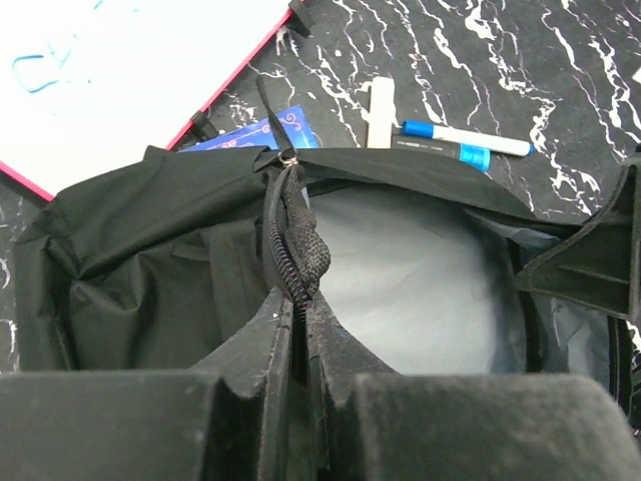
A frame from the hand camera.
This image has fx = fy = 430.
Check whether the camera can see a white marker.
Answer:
Yes
